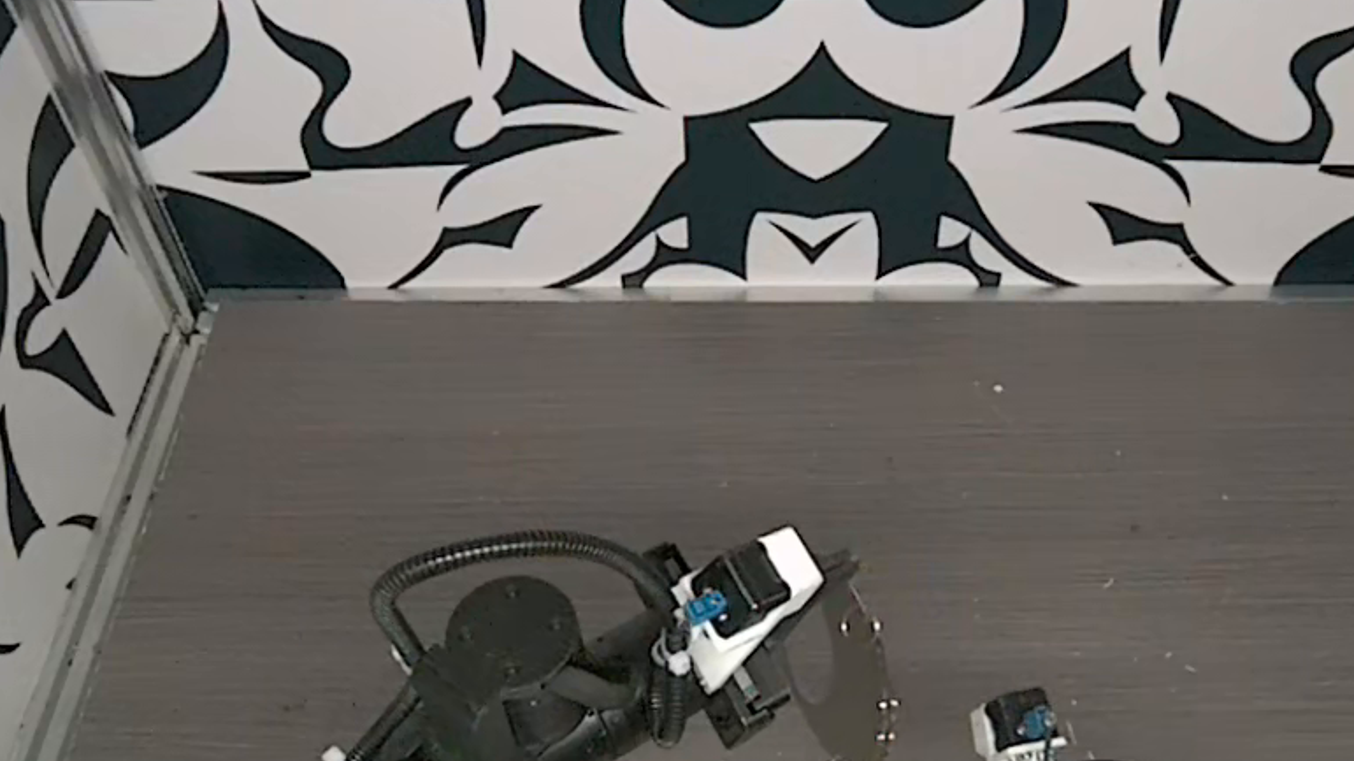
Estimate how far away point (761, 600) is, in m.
0.569
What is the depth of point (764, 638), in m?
0.609
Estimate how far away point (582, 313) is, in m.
1.259
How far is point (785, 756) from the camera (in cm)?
95.1
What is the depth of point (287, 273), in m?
1.252
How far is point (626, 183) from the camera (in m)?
1.187
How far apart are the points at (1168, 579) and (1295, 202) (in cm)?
40.4
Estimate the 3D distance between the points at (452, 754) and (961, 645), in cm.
50.7
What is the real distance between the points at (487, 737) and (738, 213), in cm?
75.2
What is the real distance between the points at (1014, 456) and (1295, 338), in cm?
32.7
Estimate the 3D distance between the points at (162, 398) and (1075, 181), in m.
0.859
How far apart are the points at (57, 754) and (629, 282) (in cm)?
62.5
